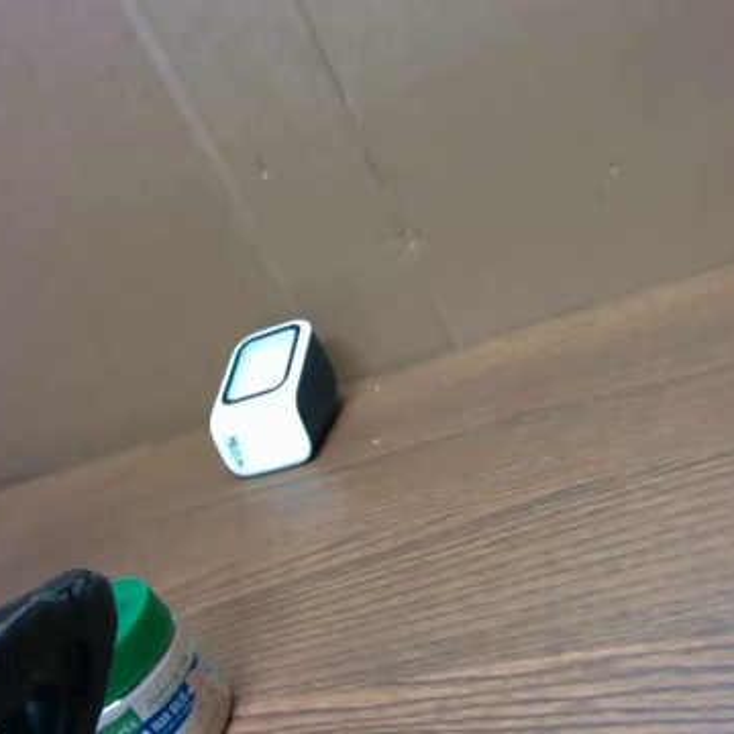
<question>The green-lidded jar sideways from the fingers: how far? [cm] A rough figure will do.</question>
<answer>Left 14 centimeters.</answer>
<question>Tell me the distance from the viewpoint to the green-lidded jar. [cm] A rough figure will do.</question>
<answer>31 centimeters.</answer>
